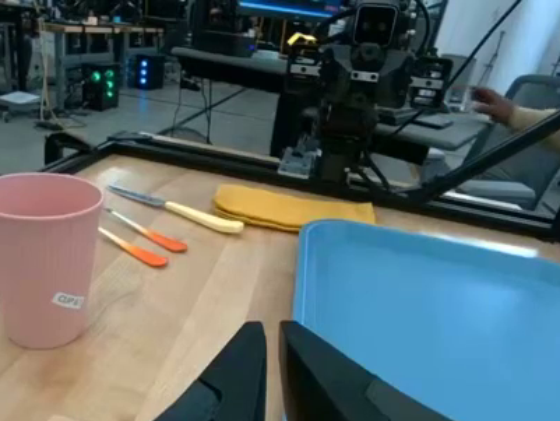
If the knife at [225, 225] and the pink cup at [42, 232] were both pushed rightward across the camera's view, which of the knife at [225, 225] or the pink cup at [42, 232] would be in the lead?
the knife

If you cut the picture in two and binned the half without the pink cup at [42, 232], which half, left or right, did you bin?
right

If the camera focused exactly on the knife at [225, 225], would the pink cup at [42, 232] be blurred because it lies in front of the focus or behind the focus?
in front of the focus

